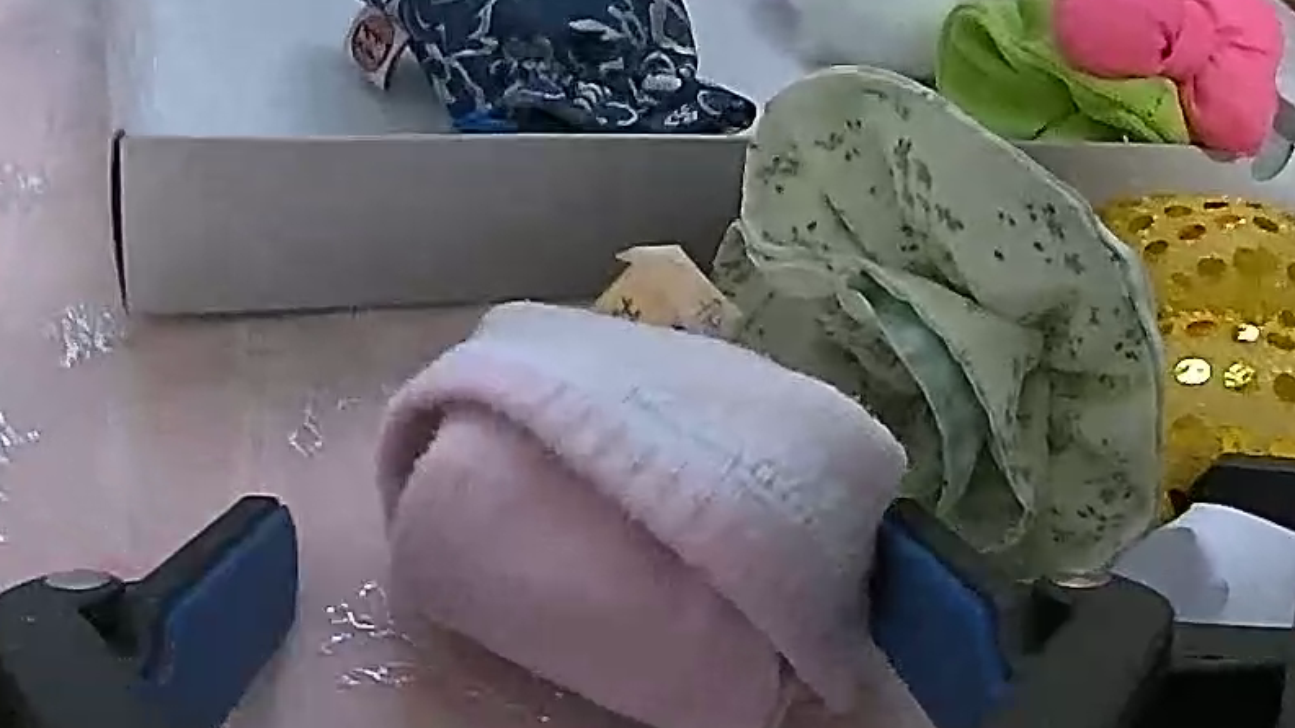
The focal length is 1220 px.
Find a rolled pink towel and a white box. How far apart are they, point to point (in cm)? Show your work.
Rolled pink towel: at (647, 503), depth ≈ 12.4 cm
White box: at (435, 217), depth ≈ 19.9 cm
Gap across the image ≈ 4.3 cm
Depth gap = 19.9 - 12.4 = 7.5 cm
Total distance = √(gap across the image² + depth gap²) = √(4.3² + 7.5²) = 8.6 cm
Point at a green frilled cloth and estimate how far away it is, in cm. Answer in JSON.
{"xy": [941, 324], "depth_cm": 16.2}
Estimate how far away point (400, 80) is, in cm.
28.4
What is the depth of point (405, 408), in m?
0.14
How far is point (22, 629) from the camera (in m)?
0.09
